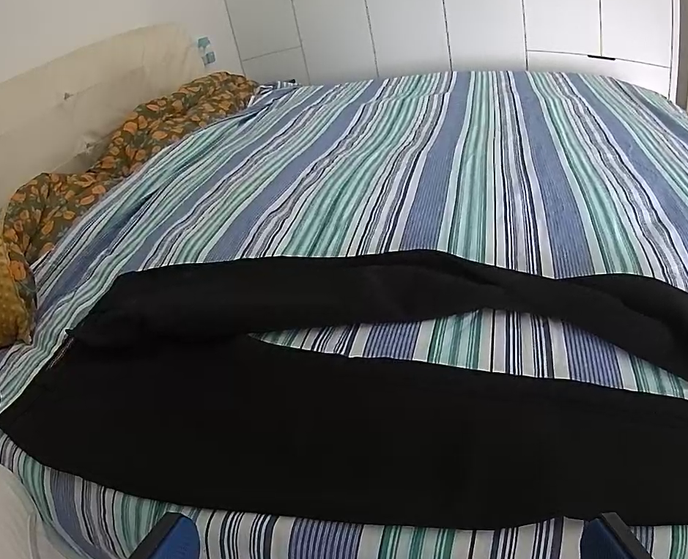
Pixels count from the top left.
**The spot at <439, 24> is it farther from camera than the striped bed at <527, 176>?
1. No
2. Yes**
2

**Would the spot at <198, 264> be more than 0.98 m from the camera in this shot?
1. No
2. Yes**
1

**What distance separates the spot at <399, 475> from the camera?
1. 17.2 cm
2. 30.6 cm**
2

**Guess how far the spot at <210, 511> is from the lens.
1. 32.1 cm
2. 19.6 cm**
1

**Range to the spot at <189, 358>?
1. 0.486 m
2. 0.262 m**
1

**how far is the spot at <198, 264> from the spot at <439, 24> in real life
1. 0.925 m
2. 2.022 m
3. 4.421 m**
2

